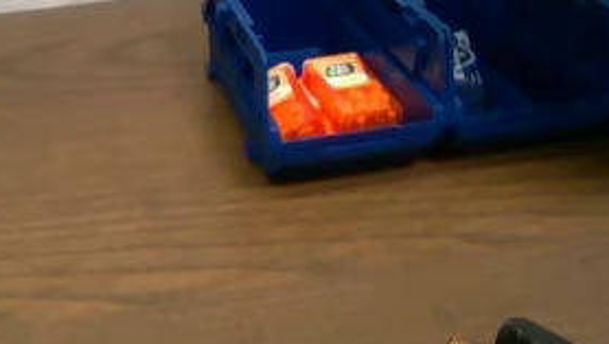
### What is the distance between the camera and point (502,119)? Tell me briefly.
About 42.5 cm.

### Calculate the distance from point (327,327) to point (316,25). Tell me briefly.
It comes to 26.2 cm.

### what depth is point (327,327) at
Tell me briefly.
It's roughly 33.0 cm from the lens.

